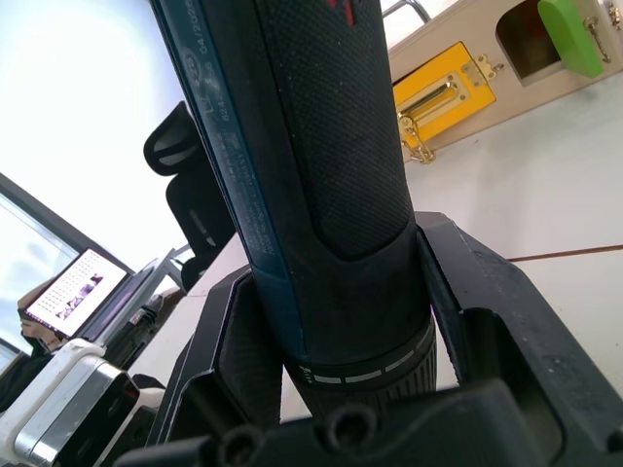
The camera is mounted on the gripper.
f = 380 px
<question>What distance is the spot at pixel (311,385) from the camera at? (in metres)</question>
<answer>0.079 m</answer>
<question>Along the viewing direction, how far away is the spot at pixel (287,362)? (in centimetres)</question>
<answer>8.0 cm</answer>
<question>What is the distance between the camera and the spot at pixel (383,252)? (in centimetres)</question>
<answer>6.7 cm</answer>
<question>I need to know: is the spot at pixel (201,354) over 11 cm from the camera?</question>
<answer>No</answer>
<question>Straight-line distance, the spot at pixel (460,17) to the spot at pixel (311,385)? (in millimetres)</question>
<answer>380 mm</answer>
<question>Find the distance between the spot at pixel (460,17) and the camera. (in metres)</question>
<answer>0.349 m</answer>
